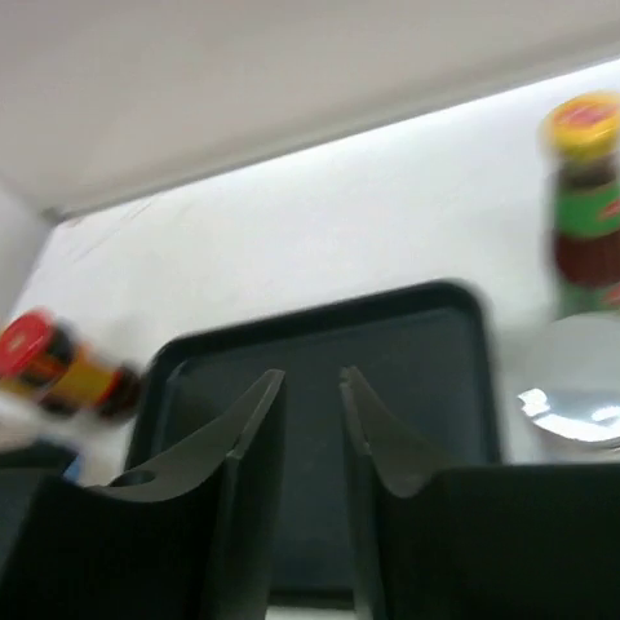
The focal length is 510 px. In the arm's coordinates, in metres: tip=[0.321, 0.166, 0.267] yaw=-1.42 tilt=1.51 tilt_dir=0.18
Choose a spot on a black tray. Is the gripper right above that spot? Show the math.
Black tray: pixel (413, 339)
Going straight down, the gripper lands at: (489, 542)
Gap right in the image ≈ -0.032 m
Gap up in the image ≈ 0.164 m
Image right, in the arm's axes = (cos(yaw), sin(yaw)) = (cos(-1.42), sin(-1.42)) = (0.150, -0.989)
Image up, in the arm's axes = (-sin(yaw), cos(yaw)) = (0.989, 0.150)
Move = gap right × image right + gap up × image up = -0.032 × (0.150, -0.989) + 0.164 × (0.989, 0.150) = (0.157, 0.056) m
New position = tip + move = (0.321, 0.166) + (0.157, 0.056) = (0.478, 0.222) m
Length of the move = √(0.157² + 0.056²) = 0.167 m
Lined up (within 0.02 m)? 0.167 ≥ 0.02, so no
